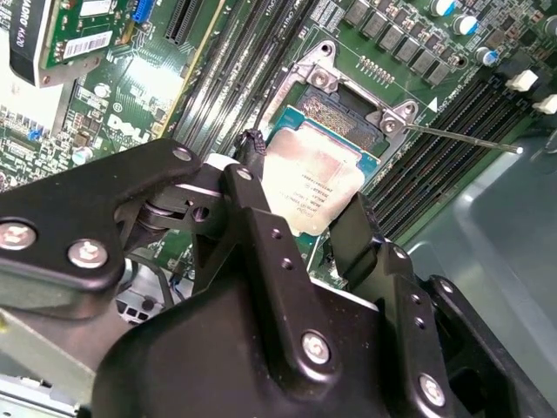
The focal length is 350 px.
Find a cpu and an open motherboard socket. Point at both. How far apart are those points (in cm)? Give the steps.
Cpu: pixel (313, 178), depth ≈ 14.8 cm
Open motherboard socket: pixel (341, 112), depth ≈ 19.0 cm
Difference across the image ≈ 4.4 cm
Depth difference = 19.0 - 14.8 = 4.2 cm
Straight-line distance = √(difference across the image² + depth difference²) = √(4.4² + 4.2²) = 6.1 cm
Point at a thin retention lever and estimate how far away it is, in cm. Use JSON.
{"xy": [486, 144], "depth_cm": 14.0}
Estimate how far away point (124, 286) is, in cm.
28.7
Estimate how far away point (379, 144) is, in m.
0.20
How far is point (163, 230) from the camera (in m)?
0.11
